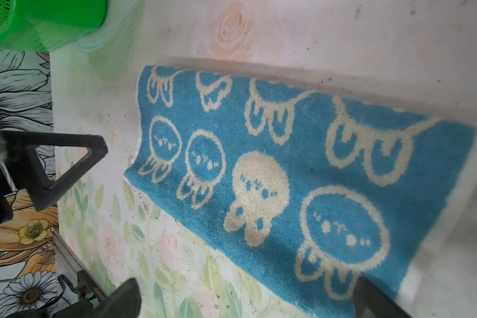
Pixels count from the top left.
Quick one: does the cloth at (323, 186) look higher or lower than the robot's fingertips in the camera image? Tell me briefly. In the camera image, the cloth at (323, 186) appears higher than the robot's fingertips.
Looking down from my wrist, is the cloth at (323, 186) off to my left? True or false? false
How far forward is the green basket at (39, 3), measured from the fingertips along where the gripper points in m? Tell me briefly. It's 0.233 m.
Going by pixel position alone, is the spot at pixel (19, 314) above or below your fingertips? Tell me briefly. The spot at pixel (19, 314) appears below the fingertips in the picture.
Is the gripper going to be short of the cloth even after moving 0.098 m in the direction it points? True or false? false
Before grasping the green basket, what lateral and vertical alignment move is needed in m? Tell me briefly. I'd say 0.227 m to the left and 0.131 m up.
